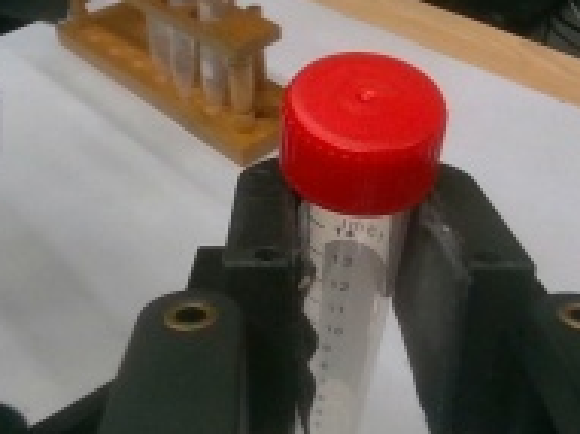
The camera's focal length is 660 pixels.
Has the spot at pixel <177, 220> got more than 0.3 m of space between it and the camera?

Yes

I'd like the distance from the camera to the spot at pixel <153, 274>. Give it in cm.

Around 35.1 cm.

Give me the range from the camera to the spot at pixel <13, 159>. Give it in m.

About 0.429 m.

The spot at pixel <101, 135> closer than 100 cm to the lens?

Yes

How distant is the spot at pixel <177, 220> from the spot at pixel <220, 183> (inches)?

That's roughly 1.5 in.

